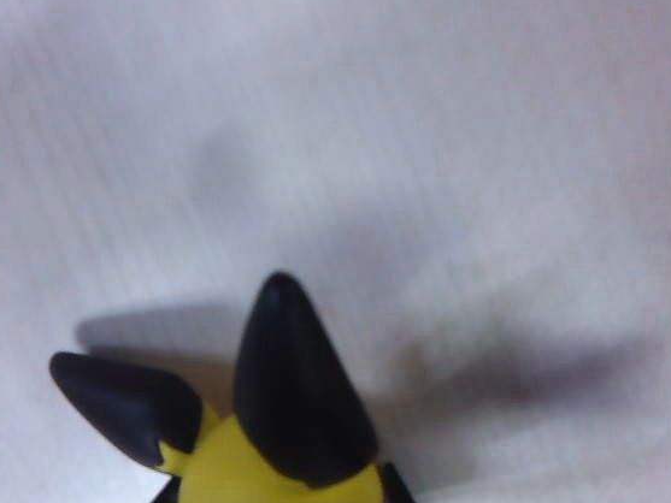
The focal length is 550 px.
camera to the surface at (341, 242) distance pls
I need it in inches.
The depth is 4 inches.
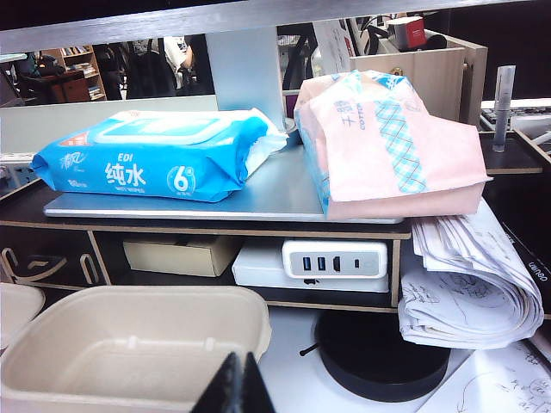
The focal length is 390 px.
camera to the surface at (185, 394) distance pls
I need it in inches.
The depth is 11 inches.
